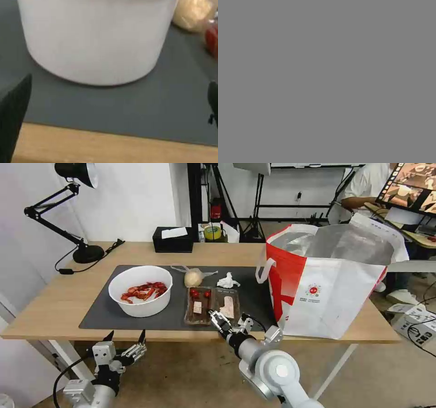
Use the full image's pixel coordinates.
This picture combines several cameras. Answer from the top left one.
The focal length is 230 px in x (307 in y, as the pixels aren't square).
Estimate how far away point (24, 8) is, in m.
0.249
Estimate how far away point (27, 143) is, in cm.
20.6
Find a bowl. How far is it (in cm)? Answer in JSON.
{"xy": [94, 17], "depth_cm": 21.9}
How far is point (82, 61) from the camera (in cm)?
24.9
